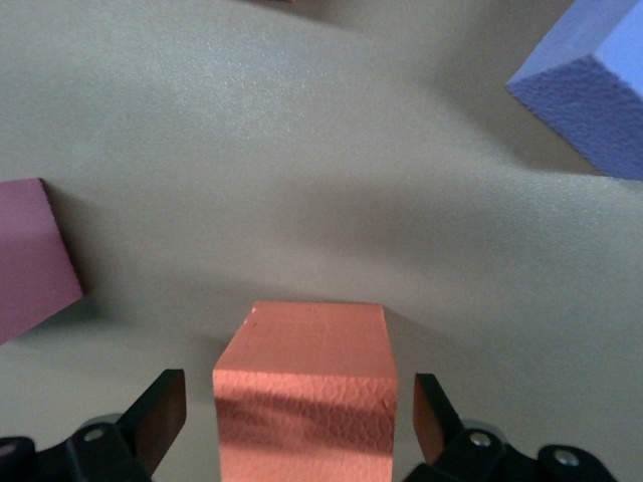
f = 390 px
- the point at (314, 278) to the point at (208, 40) dist (mm): 110
- depth reading for the point at (314, 278) (mm): 181
- the point at (619, 129) to the point at (259, 217) straight line (mm): 135
- camera range to the point at (40, 290) (mm): 163
- the point at (619, 129) depth estimate (mm): 122
- true distance the point at (122, 176) to the point at (40, 290) (mm): 59
- the point at (122, 176) range from camera (mm): 172
